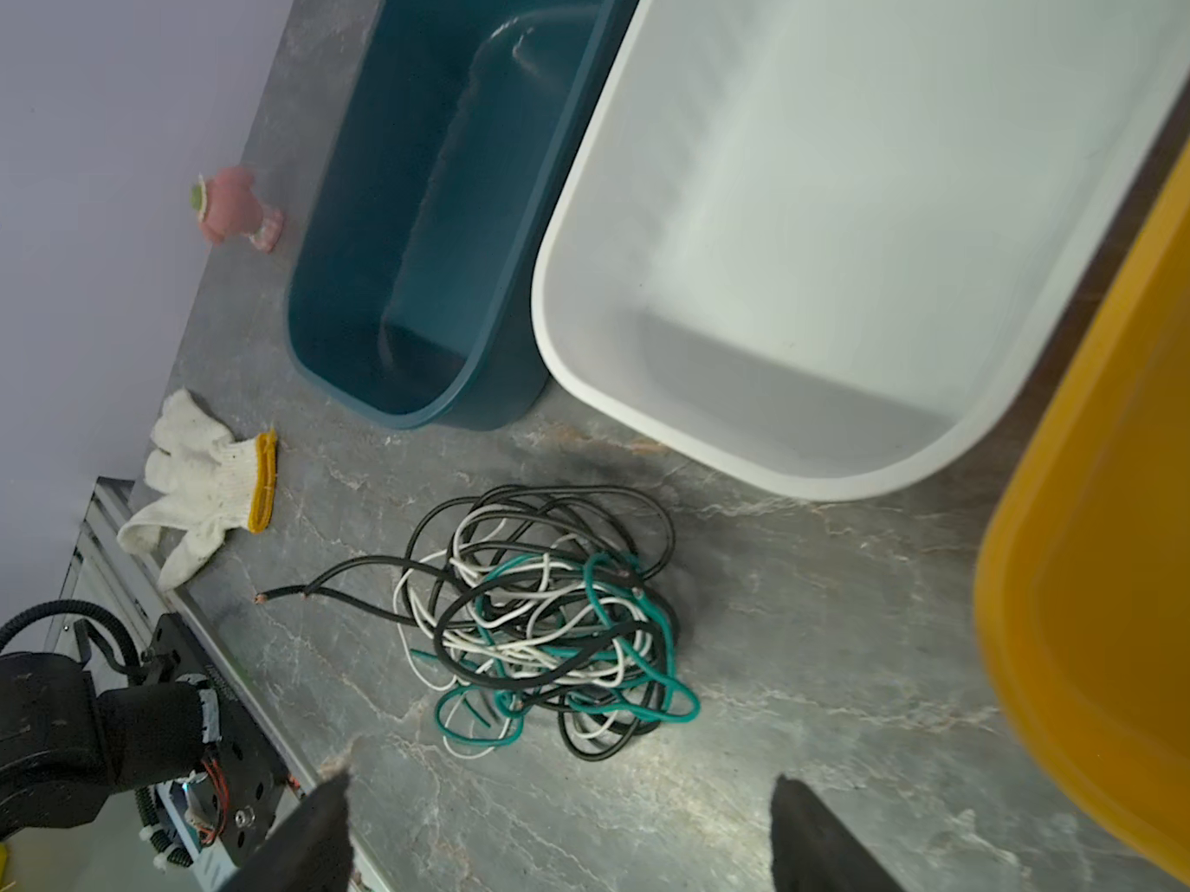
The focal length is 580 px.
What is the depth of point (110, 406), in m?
0.580
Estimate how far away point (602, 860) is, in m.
0.253
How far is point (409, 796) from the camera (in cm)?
32.0
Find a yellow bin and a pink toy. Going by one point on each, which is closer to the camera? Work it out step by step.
Yellow bin: pixel (1181, 567), depth ≈ 16.5 cm
Pink toy: pixel (223, 199), depth ≈ 43.6 cm
Comparison: 16.5 < 43.6
Closer to the camera: yellow bin
